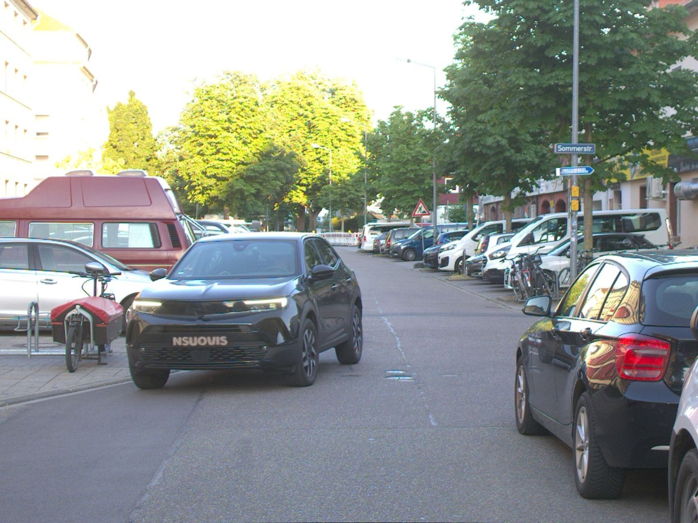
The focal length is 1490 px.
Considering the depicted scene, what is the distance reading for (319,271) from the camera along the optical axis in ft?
51.0

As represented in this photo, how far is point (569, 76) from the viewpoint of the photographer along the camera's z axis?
31.9 meters

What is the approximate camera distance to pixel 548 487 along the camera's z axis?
913 cm

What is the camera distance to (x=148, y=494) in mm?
8950

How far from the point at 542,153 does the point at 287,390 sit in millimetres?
33446

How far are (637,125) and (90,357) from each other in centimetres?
2089

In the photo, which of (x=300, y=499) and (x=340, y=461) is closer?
(x=300, y=499)

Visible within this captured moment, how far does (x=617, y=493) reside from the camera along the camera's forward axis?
27.3 feet

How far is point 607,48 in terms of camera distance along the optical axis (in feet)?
106

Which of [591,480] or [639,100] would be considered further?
[639,100]

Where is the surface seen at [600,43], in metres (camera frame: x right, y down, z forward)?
(5.34, -4.61, 31.77)

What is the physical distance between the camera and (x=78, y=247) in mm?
22273

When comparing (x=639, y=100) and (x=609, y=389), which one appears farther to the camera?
(x=639, y=100)

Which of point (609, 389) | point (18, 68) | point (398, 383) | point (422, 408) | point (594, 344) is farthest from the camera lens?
point (18, 68)

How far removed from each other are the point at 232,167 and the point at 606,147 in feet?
166

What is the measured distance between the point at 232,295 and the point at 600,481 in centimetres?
664

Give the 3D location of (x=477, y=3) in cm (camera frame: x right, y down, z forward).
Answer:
(298, -593, 3452)

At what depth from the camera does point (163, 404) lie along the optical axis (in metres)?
13.6

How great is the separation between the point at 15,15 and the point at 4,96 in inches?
220

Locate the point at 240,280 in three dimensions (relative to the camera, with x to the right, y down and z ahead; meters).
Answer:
(-1.09, 0.19, 15.08)

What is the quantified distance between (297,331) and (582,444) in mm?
4575

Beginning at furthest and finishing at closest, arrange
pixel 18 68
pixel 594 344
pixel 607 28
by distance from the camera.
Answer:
pixel 18 68, pixel 607 28, pixel 594 344

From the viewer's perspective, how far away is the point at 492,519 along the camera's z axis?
8.13m
